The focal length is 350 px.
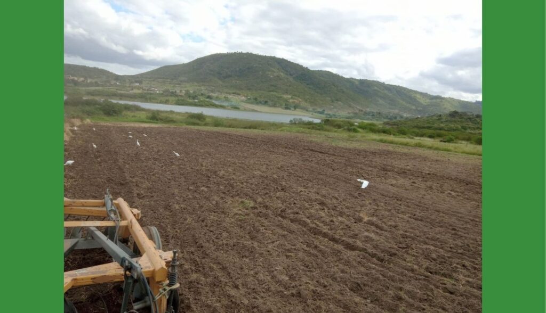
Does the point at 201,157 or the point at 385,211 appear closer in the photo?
the point at 385,211

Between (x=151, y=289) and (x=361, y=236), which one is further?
(x=361, y=236)

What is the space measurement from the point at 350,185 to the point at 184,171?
4741mm

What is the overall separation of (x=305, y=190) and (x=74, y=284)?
21.2 feet

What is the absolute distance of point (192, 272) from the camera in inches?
170

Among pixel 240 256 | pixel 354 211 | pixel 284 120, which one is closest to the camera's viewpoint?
pixel 240 256

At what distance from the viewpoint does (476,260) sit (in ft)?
16.9

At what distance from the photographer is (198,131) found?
2561cm

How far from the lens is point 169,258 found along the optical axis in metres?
2.96

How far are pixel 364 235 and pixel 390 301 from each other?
1934mm

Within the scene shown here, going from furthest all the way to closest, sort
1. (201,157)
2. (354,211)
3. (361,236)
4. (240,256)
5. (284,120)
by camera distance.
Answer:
1. (284,120)
2. (201,157)
3. (354,211)
4. (361,236)
5. (240,256)

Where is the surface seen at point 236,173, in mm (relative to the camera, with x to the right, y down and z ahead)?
(-1054, 500, 10141)

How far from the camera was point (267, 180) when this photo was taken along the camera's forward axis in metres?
9.48

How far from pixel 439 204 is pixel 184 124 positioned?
29.1 metres

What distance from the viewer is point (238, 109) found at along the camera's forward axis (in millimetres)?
75250

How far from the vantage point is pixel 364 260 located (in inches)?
191

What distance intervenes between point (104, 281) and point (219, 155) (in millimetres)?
10941

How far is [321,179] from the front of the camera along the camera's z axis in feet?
32.9

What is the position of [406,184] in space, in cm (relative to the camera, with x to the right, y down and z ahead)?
(383, 82, 1012)

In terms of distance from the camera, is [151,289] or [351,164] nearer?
[151,289]

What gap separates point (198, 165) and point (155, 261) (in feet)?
28.3

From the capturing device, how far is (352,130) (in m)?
34.5

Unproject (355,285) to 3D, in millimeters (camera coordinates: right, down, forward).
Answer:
(981, 1534, 4188)
